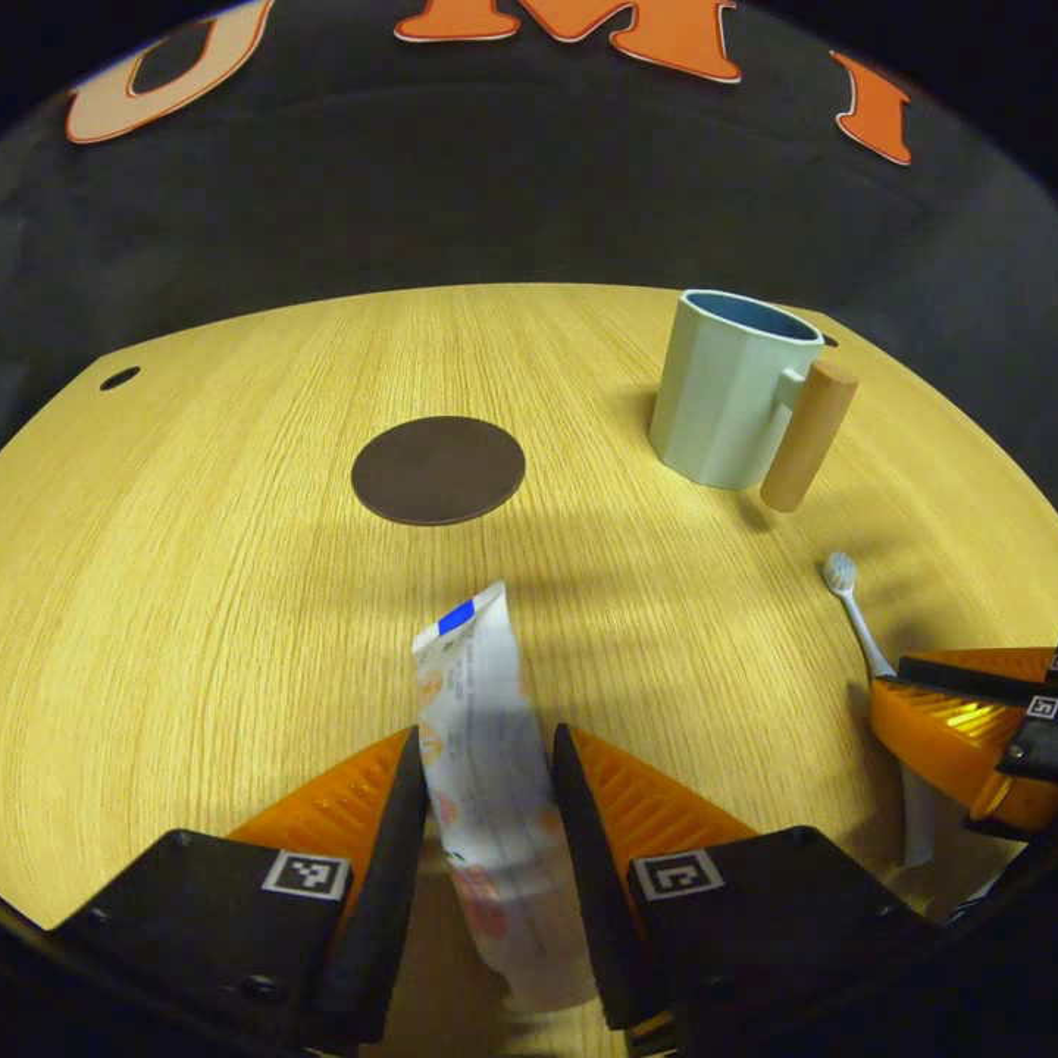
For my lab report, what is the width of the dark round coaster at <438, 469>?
9 centimeters

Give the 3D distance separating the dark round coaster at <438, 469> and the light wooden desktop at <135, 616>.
18 centimeters

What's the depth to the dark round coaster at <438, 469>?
24 centimeters

